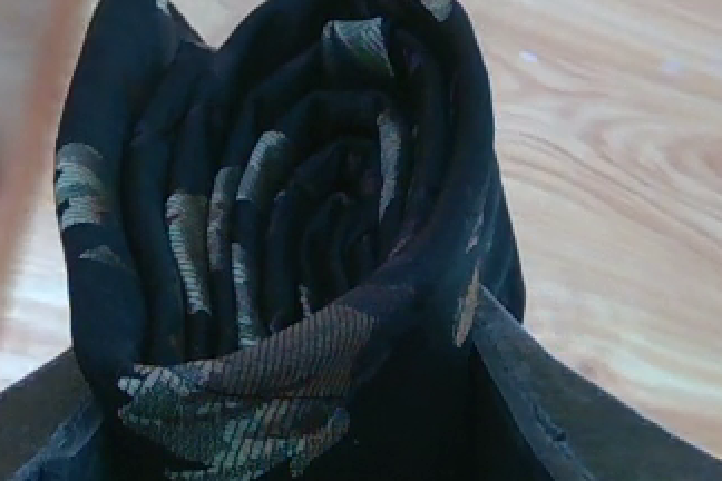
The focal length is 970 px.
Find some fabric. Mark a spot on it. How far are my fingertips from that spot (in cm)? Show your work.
Where the fingertips would meet: at (313, 294), depth ≈ 14.9 cm
Fabric: at (281, 217), depth ≈ 13.0 cm
Forward = object depth − fingertip depth = 13.0 − 14.9 = -1.9 cm
Right of the fingertips ≈ -0.4 cm
Down from the fingertips ≈ -1.3 cm
Straight-line distance = √(forward² + right² + down²) = √((-1.9)² + (-0.4)² + (-1.3)²) = 2.3 cm
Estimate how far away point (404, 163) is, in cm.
12.8
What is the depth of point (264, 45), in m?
0.143
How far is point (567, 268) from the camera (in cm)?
38.4
